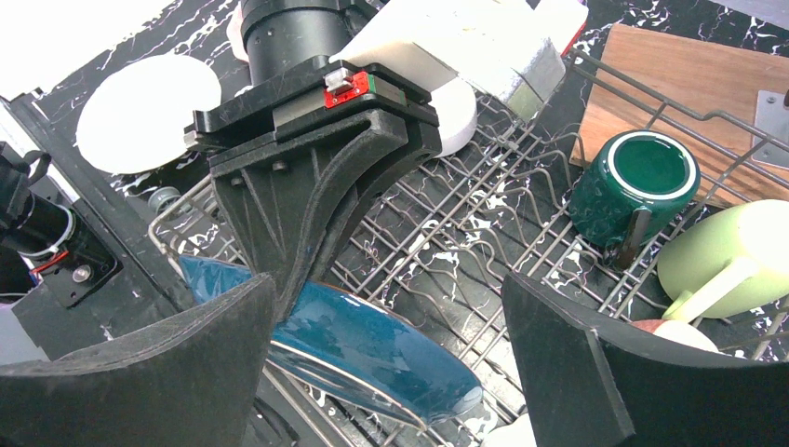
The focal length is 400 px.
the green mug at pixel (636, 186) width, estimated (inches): 4.5
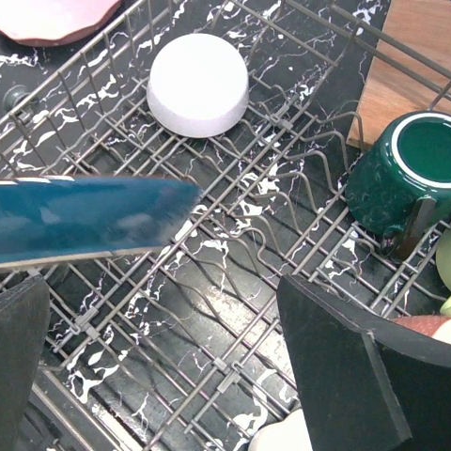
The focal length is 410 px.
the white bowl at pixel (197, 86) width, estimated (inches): 4.0
